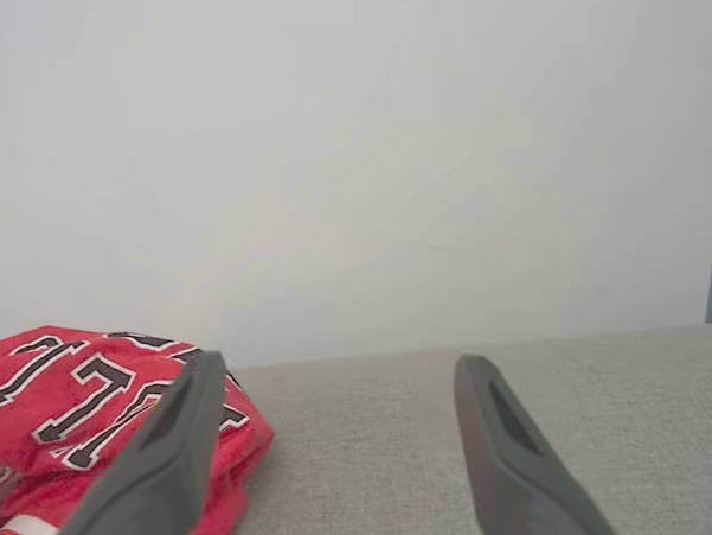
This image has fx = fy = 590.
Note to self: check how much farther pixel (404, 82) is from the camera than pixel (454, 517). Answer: ~0.220 m.
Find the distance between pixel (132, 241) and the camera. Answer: ~0.551 m.
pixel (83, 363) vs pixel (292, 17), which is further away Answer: Pixel (292, 17).
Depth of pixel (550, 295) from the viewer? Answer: ~0.558 m.
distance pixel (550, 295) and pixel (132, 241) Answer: ~0.397 m.
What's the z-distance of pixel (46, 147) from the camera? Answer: ~0.517 m.
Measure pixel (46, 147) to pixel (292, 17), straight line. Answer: ~0.249 m.
